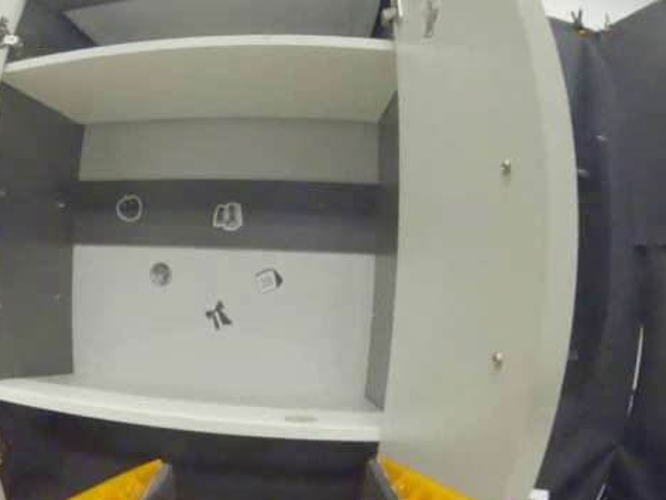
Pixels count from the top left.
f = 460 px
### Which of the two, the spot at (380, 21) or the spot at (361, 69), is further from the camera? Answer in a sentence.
When the spot at (380, 21) and the spot at (361, 69) are compared by camera distance, the farther is the spot at (380, 21).

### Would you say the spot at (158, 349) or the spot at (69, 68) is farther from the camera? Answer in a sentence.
Comparing the spot at (69, 68) and the spot at (158, 349), the more distant object is the spot at (158, 349).

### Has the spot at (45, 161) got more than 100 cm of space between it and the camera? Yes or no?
no

